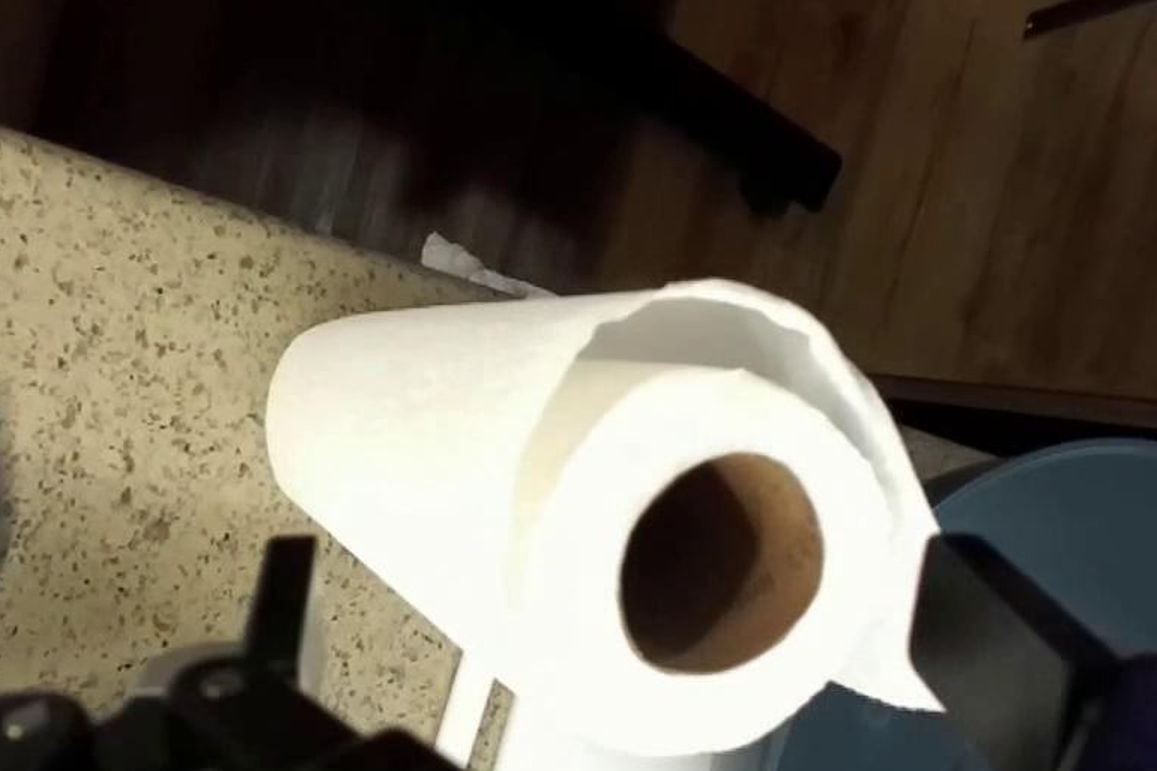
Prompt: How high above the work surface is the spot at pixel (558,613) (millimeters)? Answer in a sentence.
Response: The spot at pixel (558,613) is 277 millimetres above the work surface.

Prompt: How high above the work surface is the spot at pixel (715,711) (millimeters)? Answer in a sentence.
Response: Measured up from the work surface, the spot at pixel (715,711) is at 274 millimetres.

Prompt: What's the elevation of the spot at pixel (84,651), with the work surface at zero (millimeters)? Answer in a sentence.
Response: Relative to the work surface, the height of the spot at pixel (84,651) is 0 millimetres.

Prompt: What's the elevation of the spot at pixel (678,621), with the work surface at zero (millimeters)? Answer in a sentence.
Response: Relative to the work surface, the height of the spot at pixel (678,621) is 254 millimetres.

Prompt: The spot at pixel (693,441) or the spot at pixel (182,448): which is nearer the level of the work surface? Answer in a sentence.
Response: Of the spot at pixel (693,441) and the spot at pixel (182,448), the spot at pixel (182,448) is lower.

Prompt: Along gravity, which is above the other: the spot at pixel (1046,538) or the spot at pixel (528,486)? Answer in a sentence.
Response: Of the spot at pixel (1046,538) and the spot at pixel (528,486), the spot at pixel (528,486) is higher.

